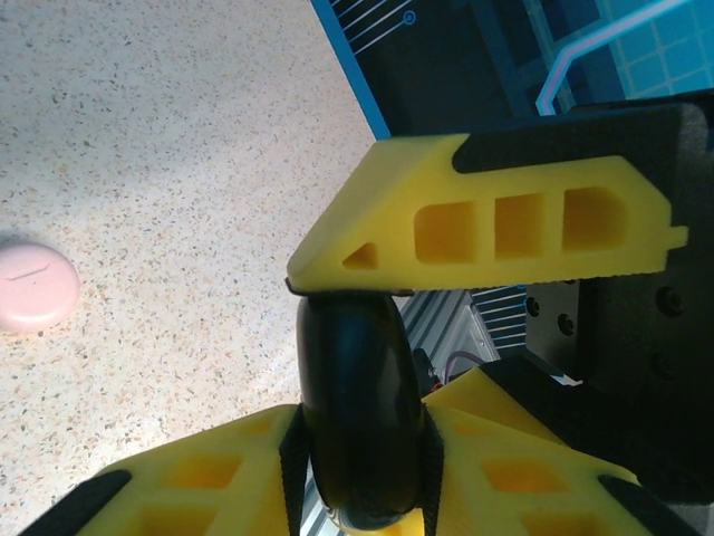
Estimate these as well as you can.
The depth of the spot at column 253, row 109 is 16.9 in.
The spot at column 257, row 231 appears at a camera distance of 15.5 in.
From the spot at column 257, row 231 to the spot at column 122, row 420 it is 7.4 in.
